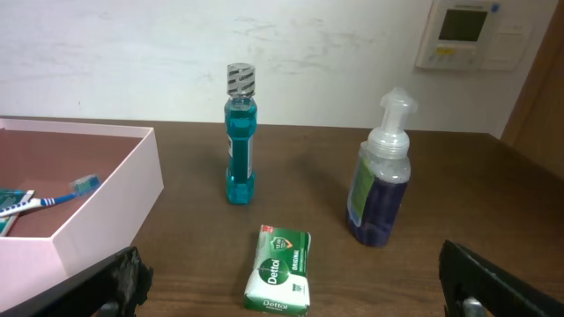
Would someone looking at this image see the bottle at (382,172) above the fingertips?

yes

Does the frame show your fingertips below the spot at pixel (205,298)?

no

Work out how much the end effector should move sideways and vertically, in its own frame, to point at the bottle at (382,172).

105 millimeters to the right and 65 millimeters down

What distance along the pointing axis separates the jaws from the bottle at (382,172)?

191 millimeters

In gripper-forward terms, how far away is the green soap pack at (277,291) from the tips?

102 millimeters

